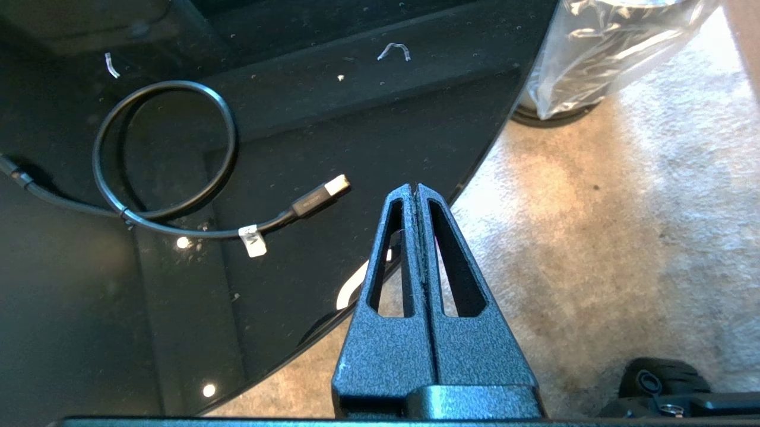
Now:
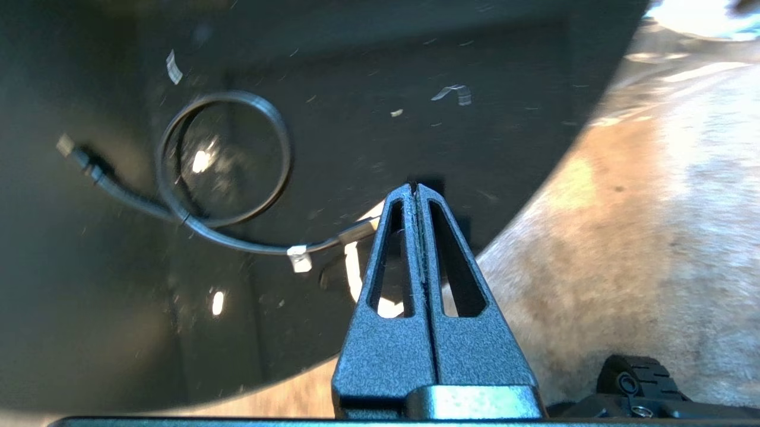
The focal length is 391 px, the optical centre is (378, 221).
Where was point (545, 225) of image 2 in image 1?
[530, 232]
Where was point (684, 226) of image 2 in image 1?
[668, 216]
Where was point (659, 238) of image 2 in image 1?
[647, 231]
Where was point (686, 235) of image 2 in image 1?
[673, 225]
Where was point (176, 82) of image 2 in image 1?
[115, 76]
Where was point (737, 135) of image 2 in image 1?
[695, 122]
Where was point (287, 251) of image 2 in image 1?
[238, 232]
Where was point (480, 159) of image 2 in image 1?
[433, 109]
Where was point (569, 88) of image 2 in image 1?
[510, 29]
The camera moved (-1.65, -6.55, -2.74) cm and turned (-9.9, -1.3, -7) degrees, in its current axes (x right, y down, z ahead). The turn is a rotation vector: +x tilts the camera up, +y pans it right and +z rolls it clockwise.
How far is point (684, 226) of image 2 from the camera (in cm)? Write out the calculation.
In image 1: (668, 216)
Lens distortion: small
With the camera's turn undone = (668, 216) rotated by (9.9, 1.3, 7) degrees = (687, 184)
Shift in y = 184 − 226 = -42 px
Pixels from centre = 184 − 221 = -37 px
Depth = (focal length × move down − pixels from centre × move ahead) / shift = (391 × (-6.55) − (-37) × (-2.74)) / (-42) = (-2561.05 − 101.38) / (-42) = -2662.43 / (-42) = 63.4 cm
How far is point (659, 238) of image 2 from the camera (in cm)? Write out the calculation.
In image 1: (647, 231)
Lens distortion: small
With the camera's turn undone = (647, 231) rotated by (9.9, 1.3, 7) degrees = (662, 197)
Shift in y = 197 − 238 = -41 px
Pixels from centre = 197 − 221 = -24 px
Depth = (focal length × move down − pixels from centre × move ahead) / shift = (391 × (-6.55) − (-24) × (-2.74)) / (-41) = (-2561.05 − 65.76) / (-41) = -2626.81 / (-41) = 64.1 cm
